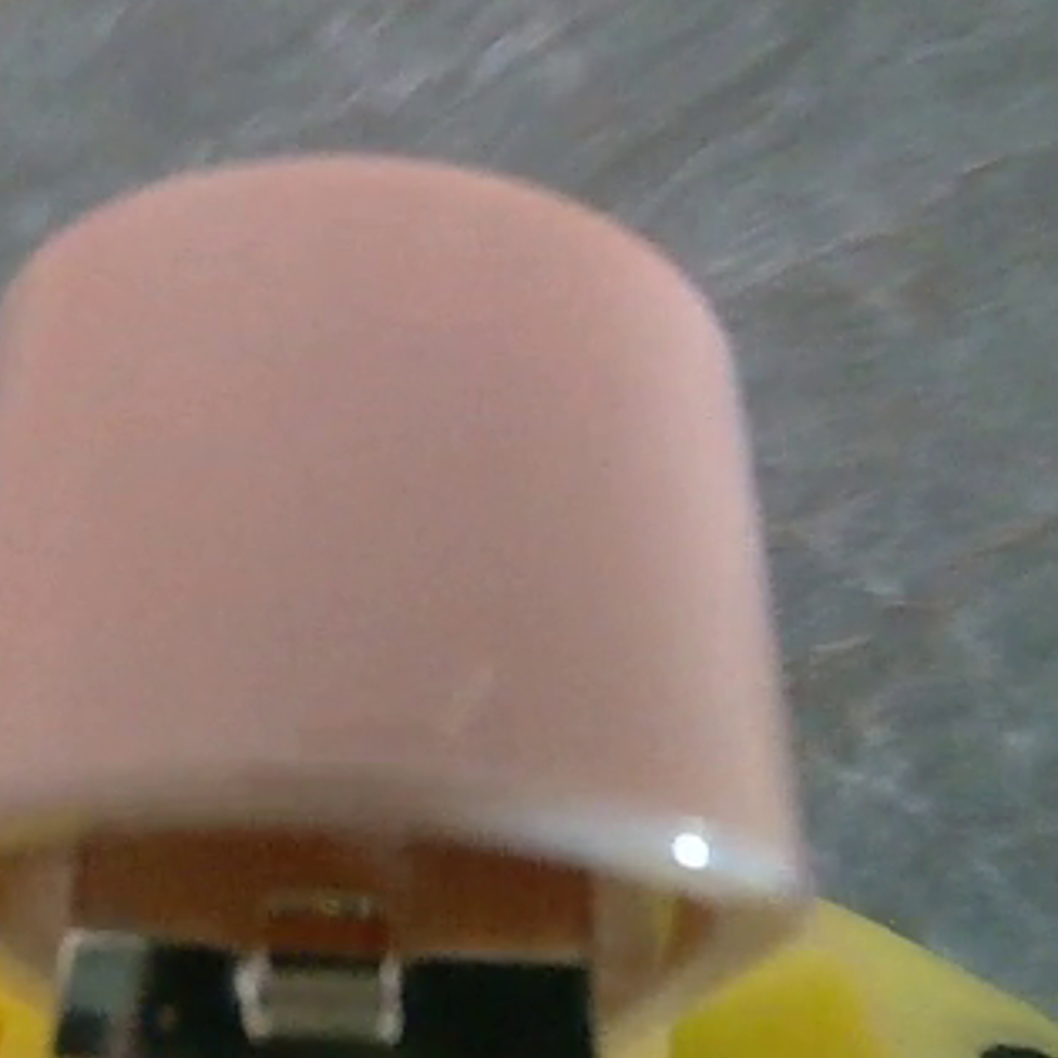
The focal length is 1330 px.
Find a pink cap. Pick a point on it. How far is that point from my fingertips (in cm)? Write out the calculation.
Where the fingertips would meet: pixel (353, 905), depth ≈ 9.4 cm
Pink cap: pixel (357, 545), depth ≈ 5.4 cm
Ahead = object depth − fingertip depth = 5.4 − 9.4 = -4.0 cm
Right of the fingertips ≈ 0.0 cm
Down from the fingertips ≈ -2.9 cm
Straight-line distance = √(ahead² + right² + down²) = √((-4.0)² + 0.0² + (-2.9)²) = 4.9 cm
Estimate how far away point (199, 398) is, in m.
0.058
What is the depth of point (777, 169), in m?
0.222
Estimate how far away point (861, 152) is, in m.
0.227
